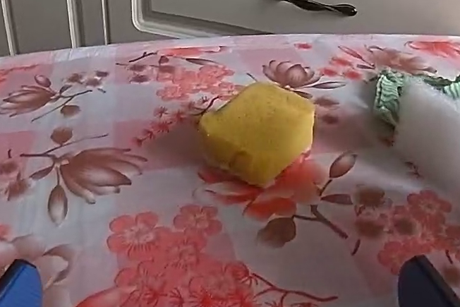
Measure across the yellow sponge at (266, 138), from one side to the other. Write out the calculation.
True size ≈ 5.1 cm
Edge pixels: (230, 99), (289, 163)
Size in the image = sqrt((289 - 230)^2 + (163 - 99)^2) = 87 px
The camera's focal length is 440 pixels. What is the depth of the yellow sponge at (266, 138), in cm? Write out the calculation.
Distance = focal length * true size / size in the image = 440 * 5.1 / 87 = 25.8 cm
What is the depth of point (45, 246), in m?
0.201
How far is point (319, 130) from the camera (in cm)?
29.6
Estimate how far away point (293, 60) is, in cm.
38.7
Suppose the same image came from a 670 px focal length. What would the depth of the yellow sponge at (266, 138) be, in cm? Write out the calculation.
Distance = focal length * true size / size in the image = 670 * 5.1 / 87 = 39.3 cm
